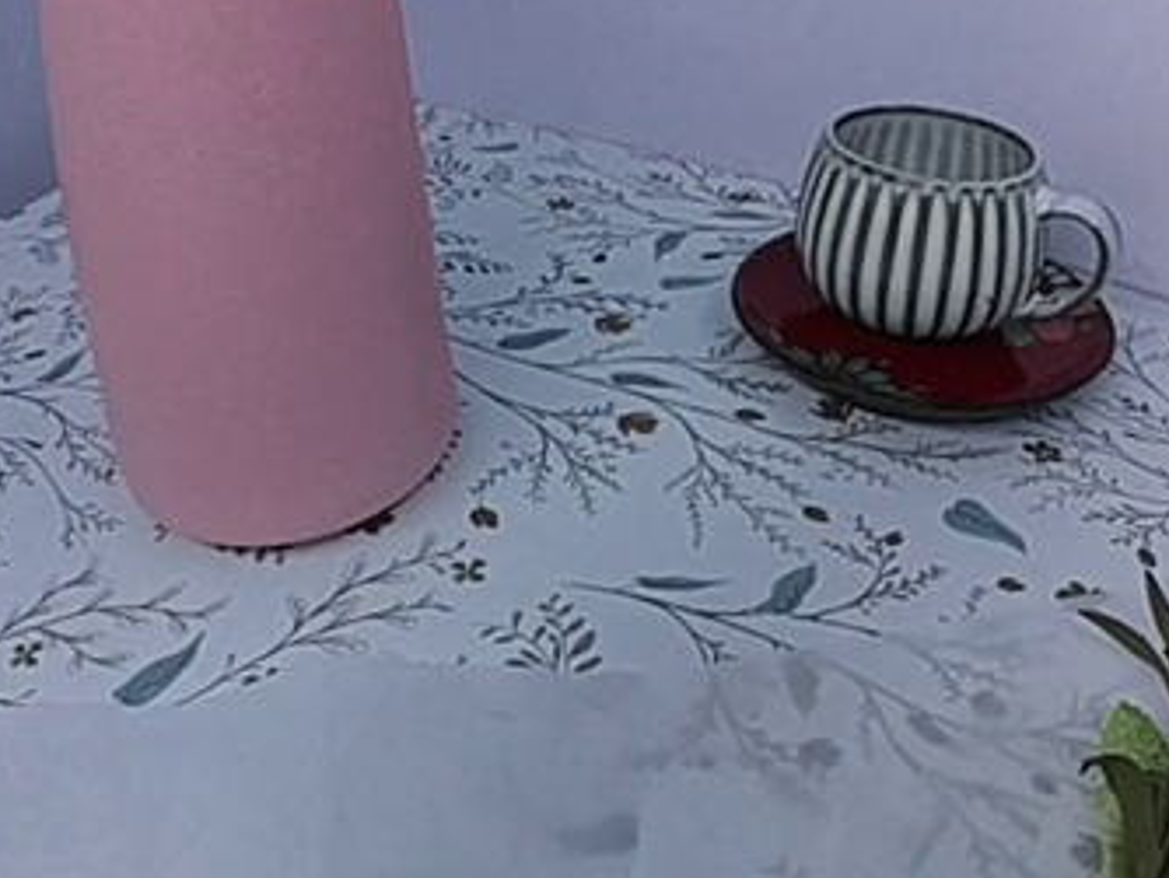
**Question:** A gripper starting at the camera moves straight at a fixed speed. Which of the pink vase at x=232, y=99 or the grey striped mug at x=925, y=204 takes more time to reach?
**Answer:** The grey striped mug

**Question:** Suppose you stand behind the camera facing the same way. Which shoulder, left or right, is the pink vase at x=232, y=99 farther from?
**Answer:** Right

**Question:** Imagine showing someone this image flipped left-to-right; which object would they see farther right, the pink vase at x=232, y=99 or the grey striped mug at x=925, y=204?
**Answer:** The pink vase

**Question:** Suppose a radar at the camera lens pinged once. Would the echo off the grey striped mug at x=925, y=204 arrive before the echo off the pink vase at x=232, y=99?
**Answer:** No

